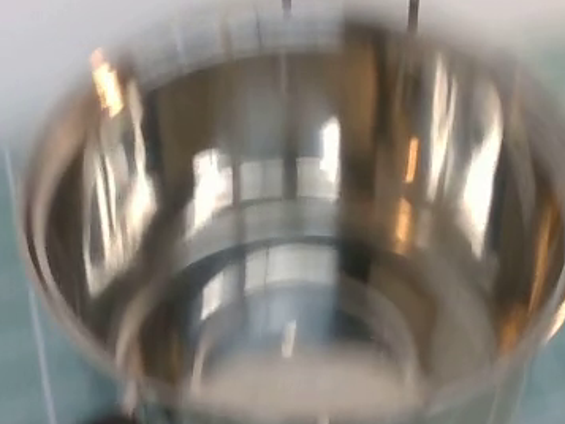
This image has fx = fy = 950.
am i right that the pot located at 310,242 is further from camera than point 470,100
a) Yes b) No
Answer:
a
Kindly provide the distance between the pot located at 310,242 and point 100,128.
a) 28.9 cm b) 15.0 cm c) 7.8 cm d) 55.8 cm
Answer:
b
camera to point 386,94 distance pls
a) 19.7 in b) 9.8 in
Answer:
a
